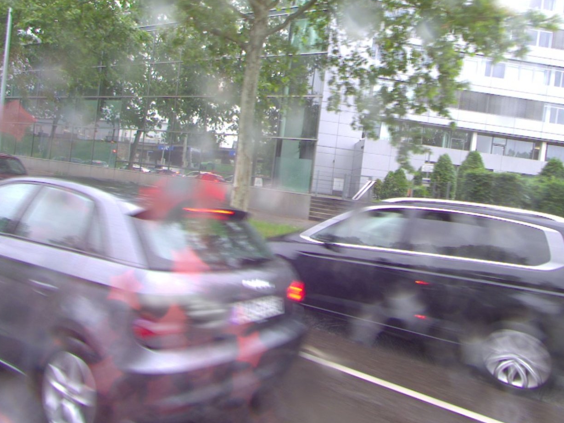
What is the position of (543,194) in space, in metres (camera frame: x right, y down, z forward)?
(9.42, -0.57, 15.56)

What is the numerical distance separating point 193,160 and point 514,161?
1125 inches

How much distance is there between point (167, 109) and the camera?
118 feet

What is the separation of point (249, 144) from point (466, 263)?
7.99 meters

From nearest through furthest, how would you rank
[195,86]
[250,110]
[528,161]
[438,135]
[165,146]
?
[250,110], [165,146], [195,86], [528,161], [438,135]

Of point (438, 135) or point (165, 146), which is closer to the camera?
point (165, 146)

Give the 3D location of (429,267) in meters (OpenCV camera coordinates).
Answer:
(1.49, 0.54, 4.46)

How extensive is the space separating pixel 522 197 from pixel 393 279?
1384 centimetres

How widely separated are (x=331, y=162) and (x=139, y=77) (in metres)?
18.7

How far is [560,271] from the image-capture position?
4.98 meters

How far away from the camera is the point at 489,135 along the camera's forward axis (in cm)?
4551

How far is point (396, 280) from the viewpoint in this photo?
4.67 meters

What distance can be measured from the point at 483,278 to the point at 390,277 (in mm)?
928

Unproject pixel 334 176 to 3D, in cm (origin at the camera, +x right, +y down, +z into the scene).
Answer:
(530, -333, 4476)

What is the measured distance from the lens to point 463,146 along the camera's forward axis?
150 ft

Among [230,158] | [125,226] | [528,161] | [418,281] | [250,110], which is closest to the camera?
[125,226]

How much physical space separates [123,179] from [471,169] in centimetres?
2112

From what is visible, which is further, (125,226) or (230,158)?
(230,158)

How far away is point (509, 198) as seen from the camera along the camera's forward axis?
16065 millimetres

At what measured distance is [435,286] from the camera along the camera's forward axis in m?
4.30

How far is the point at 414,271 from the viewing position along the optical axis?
4582mm

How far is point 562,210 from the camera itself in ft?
50.8

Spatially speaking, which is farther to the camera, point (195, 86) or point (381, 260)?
point (195, 86)
